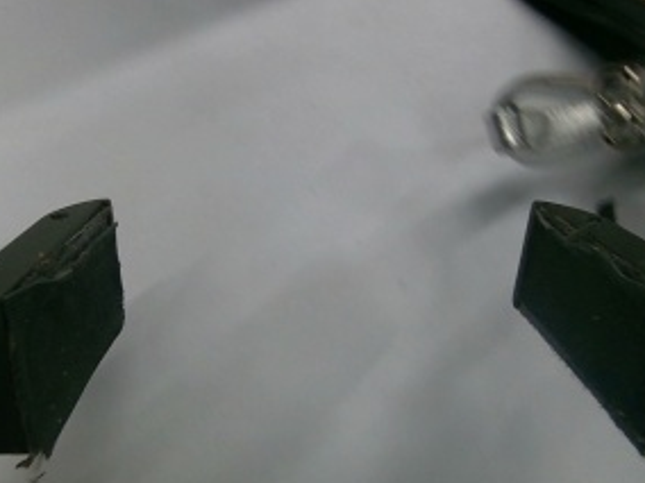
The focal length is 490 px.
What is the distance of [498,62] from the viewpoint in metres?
0.175

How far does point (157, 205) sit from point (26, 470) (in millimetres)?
66

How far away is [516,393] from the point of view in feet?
0.414

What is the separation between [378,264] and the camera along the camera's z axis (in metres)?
0.133

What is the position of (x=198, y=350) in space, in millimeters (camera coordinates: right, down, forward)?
(-29, 25, 114)

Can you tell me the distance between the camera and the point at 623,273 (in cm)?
7.7

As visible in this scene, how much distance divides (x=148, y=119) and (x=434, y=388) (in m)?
0.105

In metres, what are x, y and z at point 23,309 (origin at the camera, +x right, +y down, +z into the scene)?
(-0.041, 0.009, 0.065)

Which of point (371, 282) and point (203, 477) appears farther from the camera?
point (371, 282)

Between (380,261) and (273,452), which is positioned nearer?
(273,452)

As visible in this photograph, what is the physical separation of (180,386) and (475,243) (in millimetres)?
88

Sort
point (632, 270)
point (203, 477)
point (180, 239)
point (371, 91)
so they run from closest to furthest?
point (632, 270)
point (203, 477)
point (180, 239)
point (371, 91)

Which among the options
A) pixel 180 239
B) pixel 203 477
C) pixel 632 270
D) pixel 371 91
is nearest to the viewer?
pixel 632 270

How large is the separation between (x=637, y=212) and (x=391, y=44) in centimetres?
9.5

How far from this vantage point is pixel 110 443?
102mm

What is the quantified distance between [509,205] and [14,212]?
13.6 centimetres

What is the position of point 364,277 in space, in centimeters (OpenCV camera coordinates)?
(1.1, 0.9, 13.0)

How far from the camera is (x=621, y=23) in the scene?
16.4 cm

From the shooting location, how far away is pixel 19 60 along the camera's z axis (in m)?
0.136

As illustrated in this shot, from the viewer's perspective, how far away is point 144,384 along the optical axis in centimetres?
10.8

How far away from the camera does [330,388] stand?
117mm
